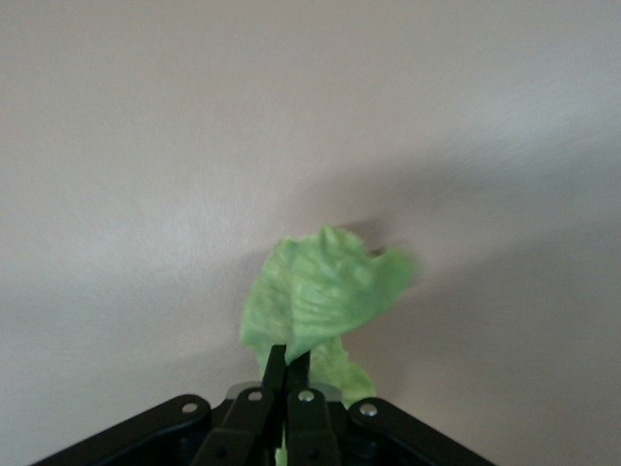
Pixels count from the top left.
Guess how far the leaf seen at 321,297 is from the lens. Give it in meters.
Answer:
0.156 meters
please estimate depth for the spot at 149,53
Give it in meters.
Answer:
0.203 meters
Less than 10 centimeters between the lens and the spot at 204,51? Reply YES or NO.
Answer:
NO
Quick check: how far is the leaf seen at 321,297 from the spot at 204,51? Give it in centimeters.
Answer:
14.7 centimeters
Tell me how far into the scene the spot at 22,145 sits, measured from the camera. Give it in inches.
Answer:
8.3 inches
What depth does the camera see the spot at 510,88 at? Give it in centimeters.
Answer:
19.5 centimeters
